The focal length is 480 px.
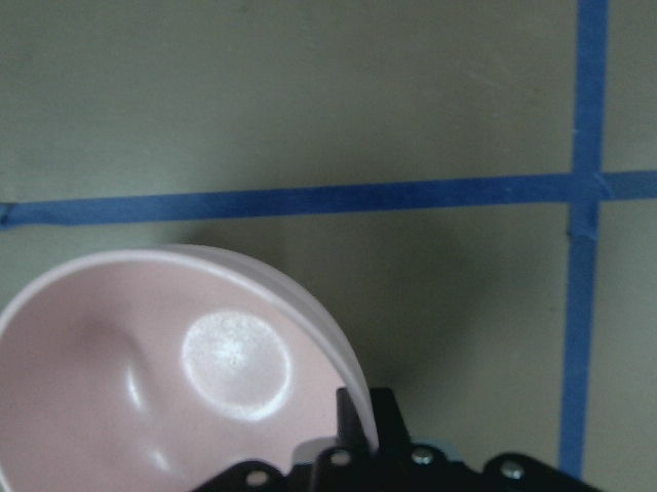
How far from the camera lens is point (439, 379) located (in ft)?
0.622

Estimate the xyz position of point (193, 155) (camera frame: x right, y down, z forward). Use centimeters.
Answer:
(-5.0, -3.4, 17.5)

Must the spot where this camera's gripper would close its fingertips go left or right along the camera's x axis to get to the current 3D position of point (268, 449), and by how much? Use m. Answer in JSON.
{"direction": "left", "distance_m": 0.036}

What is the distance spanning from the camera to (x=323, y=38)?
0.163 metres

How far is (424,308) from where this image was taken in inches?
7.21

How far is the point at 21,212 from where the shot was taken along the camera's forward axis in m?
0.185

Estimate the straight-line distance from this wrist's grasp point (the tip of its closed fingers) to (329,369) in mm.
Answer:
23

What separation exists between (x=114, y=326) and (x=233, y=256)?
51 mm

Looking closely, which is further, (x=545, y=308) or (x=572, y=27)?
(x=545, y=308)

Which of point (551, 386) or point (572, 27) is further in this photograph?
point (551, 386)

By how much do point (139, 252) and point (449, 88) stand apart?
0.117 meters

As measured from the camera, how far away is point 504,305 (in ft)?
0.596

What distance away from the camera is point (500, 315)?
18.3 centimetres

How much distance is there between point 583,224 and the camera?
6.81 inches

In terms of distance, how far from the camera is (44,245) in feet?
0.616

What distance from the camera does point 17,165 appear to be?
0.591ft

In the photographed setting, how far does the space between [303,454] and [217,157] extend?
4.61 inches

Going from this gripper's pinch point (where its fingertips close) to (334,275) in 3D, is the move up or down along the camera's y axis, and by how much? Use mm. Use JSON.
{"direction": "up", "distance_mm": 47}

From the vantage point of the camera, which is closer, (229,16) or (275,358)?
(229,16)

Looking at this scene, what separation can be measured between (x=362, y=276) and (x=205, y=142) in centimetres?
7.6

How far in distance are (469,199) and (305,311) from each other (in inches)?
2.86

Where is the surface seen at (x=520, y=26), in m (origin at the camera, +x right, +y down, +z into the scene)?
(0.064, -0.074, 0.158)

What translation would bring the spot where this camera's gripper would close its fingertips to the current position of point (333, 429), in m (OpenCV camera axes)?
(-0.011, 0.010, 0.016)

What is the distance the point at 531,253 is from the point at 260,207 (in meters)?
0.102

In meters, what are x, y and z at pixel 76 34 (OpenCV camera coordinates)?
(-0.089, -0.075, 0.167)
